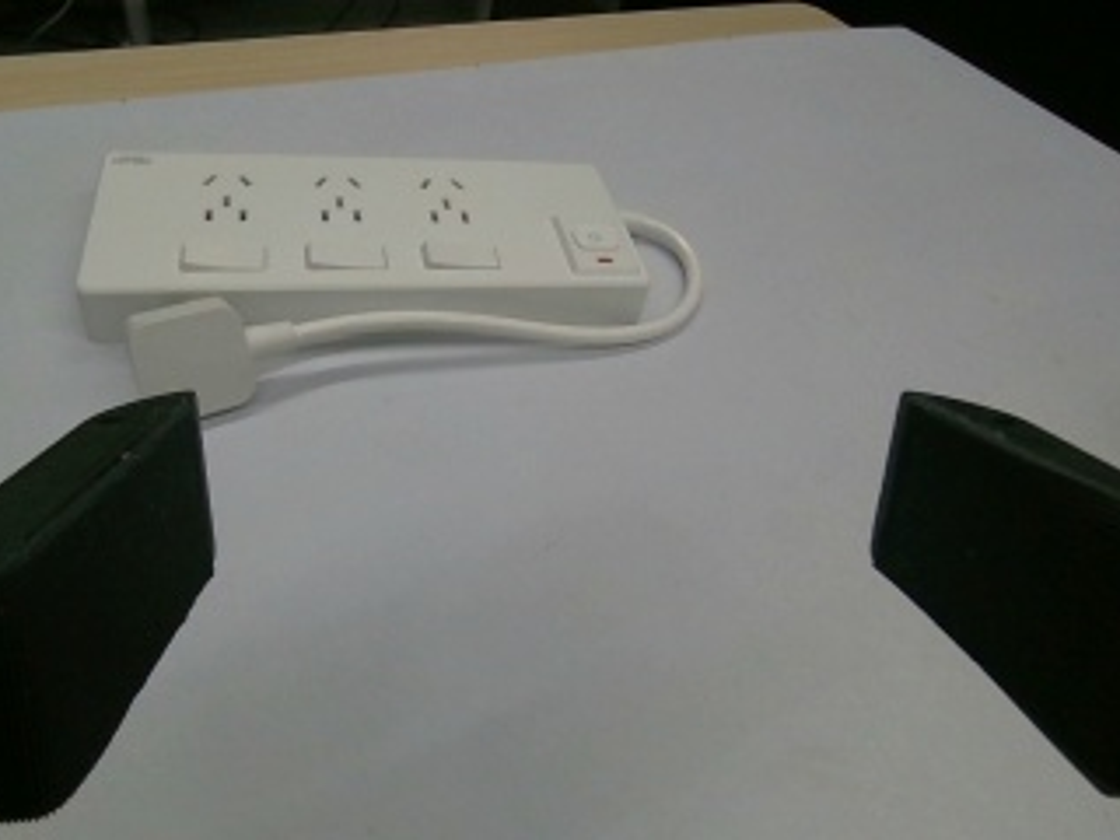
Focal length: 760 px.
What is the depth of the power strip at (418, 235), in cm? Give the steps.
True size: about 20.6 cm
Edges: (84, 247), (623, 229)
Apparent size = sqrt((623 - 84)^2 + (247 - 229)^2) = 539 px
Distance = focal length * true size / apparent size = 760 * 20.6 / 539 = 29.0 cm
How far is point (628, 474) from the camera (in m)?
0.266
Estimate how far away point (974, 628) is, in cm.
8.4
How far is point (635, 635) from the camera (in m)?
0.229
